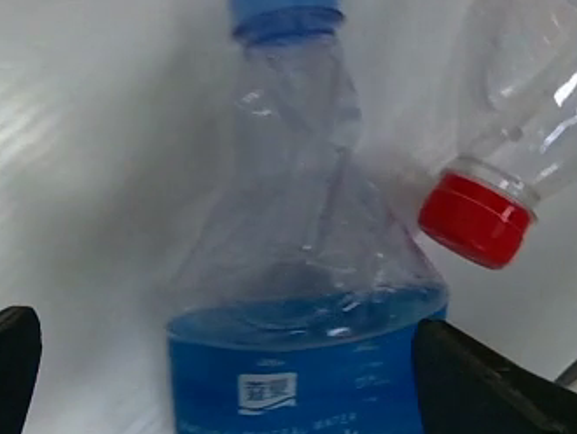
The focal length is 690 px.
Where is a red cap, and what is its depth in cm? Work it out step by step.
Pixel: (469, 217)
Edges: (430, 196), (520, 246)
Size in pixels = sqrt((520 - 430)**2 + (246 - 196)**2) = 103 px
True size ~ 3.1 cm
Distance from the camera = focal length * true size / size in pixels = 690 * 3.1 / 103 = 20.8 cm
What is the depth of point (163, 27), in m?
0.216
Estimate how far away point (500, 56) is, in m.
0.222
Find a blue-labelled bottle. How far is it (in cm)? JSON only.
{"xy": [306, 287], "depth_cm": 19.1}
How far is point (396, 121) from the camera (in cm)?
23.7
